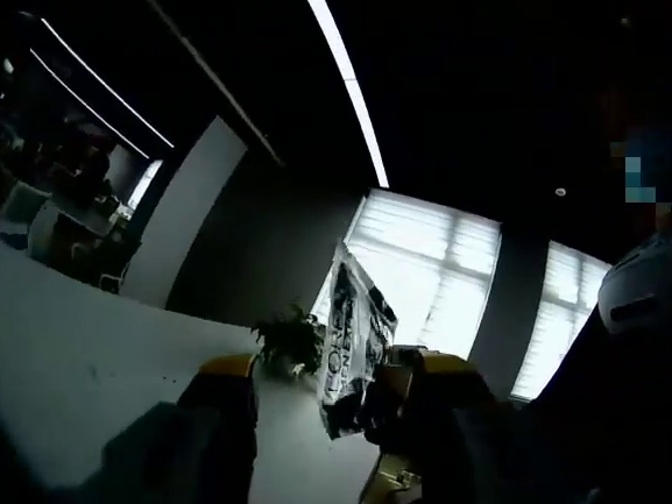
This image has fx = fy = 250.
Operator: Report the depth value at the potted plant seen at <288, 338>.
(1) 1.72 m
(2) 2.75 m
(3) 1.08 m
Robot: (3)
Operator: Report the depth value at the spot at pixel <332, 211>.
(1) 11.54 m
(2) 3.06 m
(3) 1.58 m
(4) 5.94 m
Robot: (2)
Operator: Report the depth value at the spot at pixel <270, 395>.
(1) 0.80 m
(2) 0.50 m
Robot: (1)
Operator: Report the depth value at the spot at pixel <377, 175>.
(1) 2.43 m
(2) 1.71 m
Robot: (1)
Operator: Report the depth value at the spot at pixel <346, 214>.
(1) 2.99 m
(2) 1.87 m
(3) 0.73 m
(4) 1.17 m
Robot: (1)
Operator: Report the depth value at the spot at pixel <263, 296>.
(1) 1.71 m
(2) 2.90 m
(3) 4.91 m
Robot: (2)
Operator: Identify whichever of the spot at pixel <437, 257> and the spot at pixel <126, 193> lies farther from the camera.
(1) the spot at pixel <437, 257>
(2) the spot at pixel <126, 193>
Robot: (2)
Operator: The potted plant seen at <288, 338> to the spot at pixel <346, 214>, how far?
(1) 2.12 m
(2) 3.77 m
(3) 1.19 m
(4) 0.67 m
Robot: (1)
